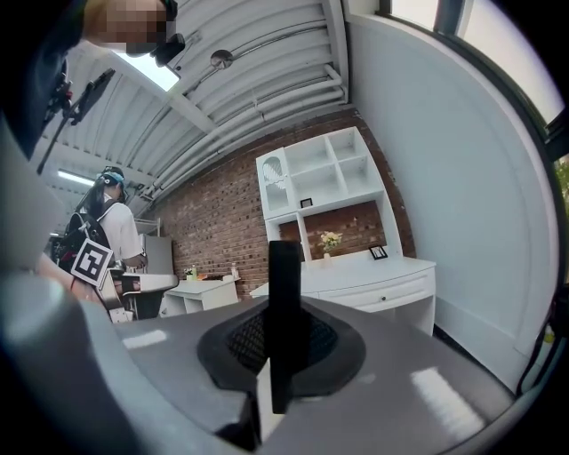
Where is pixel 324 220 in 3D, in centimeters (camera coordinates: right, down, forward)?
(38.6, -6.9, 126.5)

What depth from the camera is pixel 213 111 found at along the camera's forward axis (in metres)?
1.352

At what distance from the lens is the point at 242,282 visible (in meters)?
1.484

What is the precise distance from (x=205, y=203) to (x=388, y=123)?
7.823 feet

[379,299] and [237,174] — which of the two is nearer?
[379,299]

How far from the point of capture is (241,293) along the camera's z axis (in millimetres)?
1475

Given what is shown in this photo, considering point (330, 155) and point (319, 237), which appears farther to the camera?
point (319, 237)

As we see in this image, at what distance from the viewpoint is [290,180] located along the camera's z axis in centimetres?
107.4

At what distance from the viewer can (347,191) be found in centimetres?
93.2

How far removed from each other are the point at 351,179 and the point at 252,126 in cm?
130.2

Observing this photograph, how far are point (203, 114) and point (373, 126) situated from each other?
2088mm

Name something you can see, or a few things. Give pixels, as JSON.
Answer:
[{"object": "person", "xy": [124, 229]}]

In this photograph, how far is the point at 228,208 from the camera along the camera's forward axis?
165.0 cm

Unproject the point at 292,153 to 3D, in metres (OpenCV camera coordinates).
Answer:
(0.077, -0.721, 1.196)

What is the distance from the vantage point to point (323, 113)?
1369mm

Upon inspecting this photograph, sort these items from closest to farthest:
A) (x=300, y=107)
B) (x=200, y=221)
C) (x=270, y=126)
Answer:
1. (x=300, y=107)
2. (x=270, y=126)
3. (x=200, y=221)

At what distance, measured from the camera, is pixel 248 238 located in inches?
59.61

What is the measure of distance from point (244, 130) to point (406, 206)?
77.36 inches
